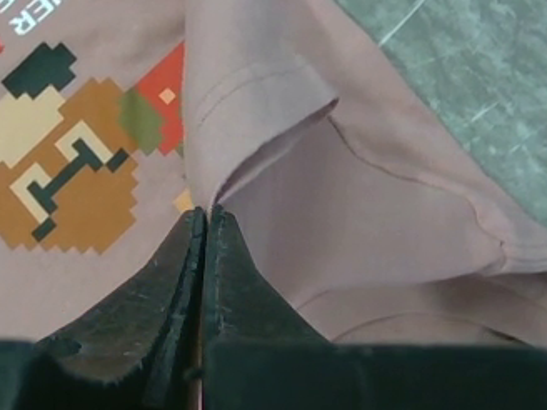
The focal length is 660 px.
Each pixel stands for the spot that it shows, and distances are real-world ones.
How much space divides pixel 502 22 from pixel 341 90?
0.098m

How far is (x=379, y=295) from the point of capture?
33.6cm

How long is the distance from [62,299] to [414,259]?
183 millimetres

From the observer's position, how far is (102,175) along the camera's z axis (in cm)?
35.3

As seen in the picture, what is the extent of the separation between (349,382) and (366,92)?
1.060ft

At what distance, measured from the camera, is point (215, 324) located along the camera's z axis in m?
0.086

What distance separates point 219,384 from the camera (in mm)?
34

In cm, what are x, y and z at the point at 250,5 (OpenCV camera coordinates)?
(-0.8, -6.9, 22.2)

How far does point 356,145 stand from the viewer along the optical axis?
33.6 cm

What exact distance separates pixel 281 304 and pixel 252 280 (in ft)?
0.033

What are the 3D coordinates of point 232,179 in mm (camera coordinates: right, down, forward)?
(-12, -8, 190)

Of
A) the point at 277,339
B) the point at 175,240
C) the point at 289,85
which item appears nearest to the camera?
the point at 277,339

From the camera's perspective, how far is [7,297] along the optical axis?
1.141ft

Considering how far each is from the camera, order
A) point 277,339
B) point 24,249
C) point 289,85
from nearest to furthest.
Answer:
point 277,339 → point 289,85 → point 24,249

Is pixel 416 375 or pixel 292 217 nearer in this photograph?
pixel 416 375

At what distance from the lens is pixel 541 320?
0.333 meters

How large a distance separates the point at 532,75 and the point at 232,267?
0.969 ft

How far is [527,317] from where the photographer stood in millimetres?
333

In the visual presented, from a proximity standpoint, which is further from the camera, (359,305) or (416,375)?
(359,305)

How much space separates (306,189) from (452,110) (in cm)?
9.4

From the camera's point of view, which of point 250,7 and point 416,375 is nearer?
point 416,375

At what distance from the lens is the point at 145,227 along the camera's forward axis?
35.0cm

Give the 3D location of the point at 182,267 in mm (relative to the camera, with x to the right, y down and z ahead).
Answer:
(-15, 10, 107)
